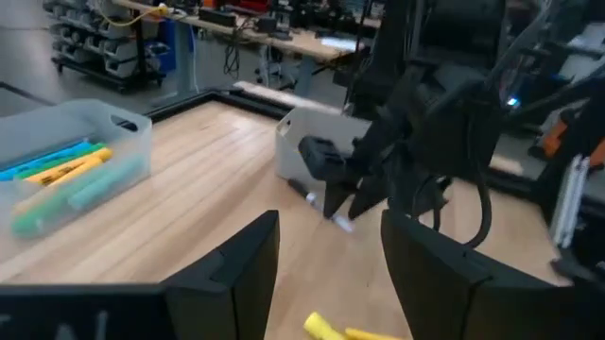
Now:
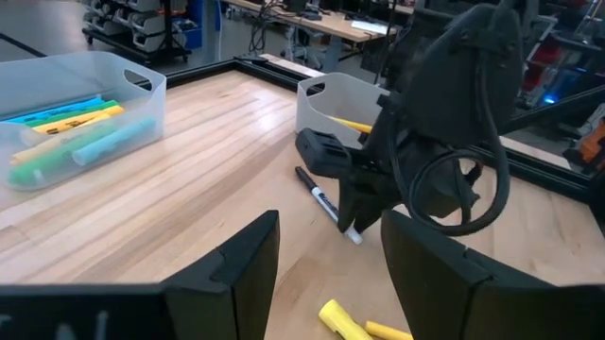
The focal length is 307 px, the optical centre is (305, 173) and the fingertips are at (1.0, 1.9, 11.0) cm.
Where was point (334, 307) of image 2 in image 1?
[316, 318]
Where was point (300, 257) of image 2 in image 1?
[284, 276]
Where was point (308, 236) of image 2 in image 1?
[290, 258]
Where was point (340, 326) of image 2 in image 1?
[323, 334]
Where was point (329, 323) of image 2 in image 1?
[313, 332]
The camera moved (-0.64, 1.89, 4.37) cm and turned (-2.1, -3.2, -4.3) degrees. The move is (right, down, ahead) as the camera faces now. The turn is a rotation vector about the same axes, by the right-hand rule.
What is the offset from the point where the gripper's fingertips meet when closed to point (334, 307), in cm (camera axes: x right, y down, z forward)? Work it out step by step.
Same point in image 1: (316, 318)
Lens distortion: small, but there's too little parallax to triangulate reliably
Depth ≈ 25.0 cm
Right of the camera = (x − centre x) × depth ÷ focal length = (334 − 305) × 25.0 ÷ 307 = 2.4 cm
Down from the camera = (y − centre y) × depth ÷ focal length = (307 − 173) × 25.0 ÷ 307 = 10.9 cm
From the fingertips = (right, down, depth) − fingertips = (2.4, 10.9, 25.0) − (1.0, 1.9, 11.0) = (1.4, 9.0, 14.0) cm
Between the fingers? no
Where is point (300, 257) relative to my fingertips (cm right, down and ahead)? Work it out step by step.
Same point in image 1: (284, 276)
Lens distortion: small
Without the rotation = (284, 276) rotated by (2.1, 3.2, 4.3) degrees = (294, 262)
Disparity in x = 294 − 300 = -6 px, too small to triangulate
Depth ≈ 30.6 cm
Right of the camera = (x − centre x) × depth ÷ focal length = (300 − 305) × 30.6 ÷ 307 = -0.5 cm
Down from the camera = (y − centre y) × depth ÷ focal length = (257 − 173) × 30.6 ÷ 307 = 8.4 cm
From the fingertips = (right, down, depth) − fingertips = (-0.5, 8.4, 30.6) − (1.0, 1.9, 11.0) = (-1.5, 6.5, 19.6) cm
Between the fingers? no
